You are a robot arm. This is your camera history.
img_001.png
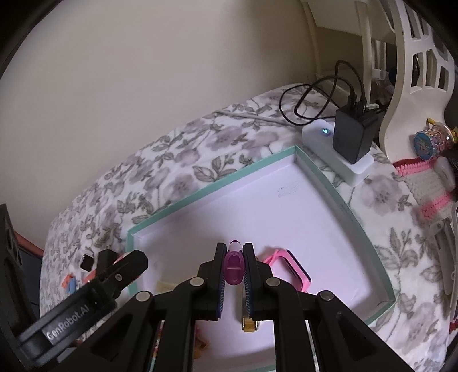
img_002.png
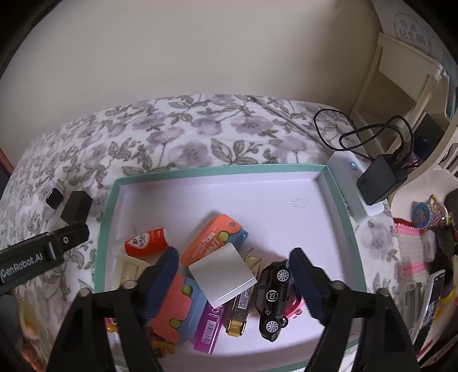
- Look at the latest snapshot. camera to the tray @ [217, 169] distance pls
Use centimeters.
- About 21.0 cm
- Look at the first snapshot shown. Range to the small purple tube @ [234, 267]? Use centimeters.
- About 10.0 cm
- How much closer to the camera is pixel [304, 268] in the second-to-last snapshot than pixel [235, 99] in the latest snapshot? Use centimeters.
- 17.6 cm
